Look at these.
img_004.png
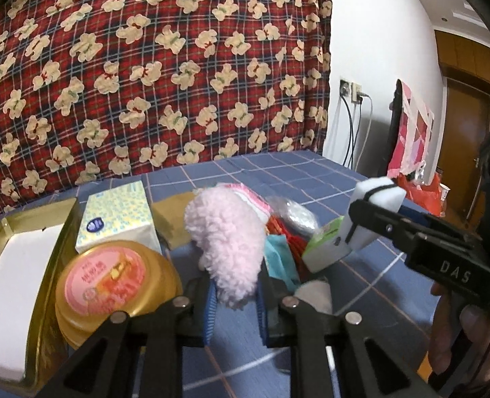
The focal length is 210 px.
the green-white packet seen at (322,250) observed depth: 17.8cm.
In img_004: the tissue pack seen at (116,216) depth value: 19.3cm.
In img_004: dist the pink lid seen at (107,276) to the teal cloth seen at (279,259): 15.3cm.
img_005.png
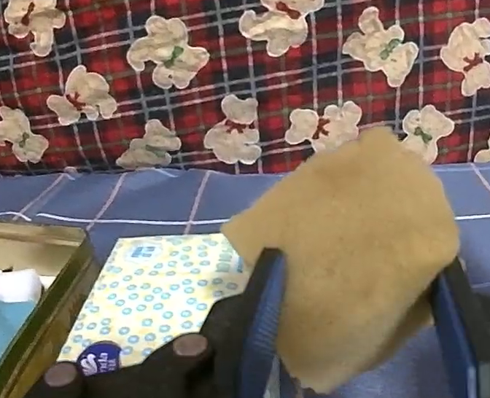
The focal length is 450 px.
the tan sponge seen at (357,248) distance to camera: 10.8cm.
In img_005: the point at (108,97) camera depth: 41.5cm.
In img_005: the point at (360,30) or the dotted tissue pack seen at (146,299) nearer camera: The dotted tissue pack seen at (146,299).
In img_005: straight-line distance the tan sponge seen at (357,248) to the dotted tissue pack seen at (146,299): 12.0cm.
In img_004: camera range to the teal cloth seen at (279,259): 19.0cm.
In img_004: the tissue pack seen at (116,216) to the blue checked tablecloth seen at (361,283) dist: 28.0cm.
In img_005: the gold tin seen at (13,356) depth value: 17.3cm.
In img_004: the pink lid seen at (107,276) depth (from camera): 12.3cm.
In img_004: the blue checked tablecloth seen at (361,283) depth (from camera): 18.9cm.
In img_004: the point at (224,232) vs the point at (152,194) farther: The point at (152,194).
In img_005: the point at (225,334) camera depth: 8.7cm.
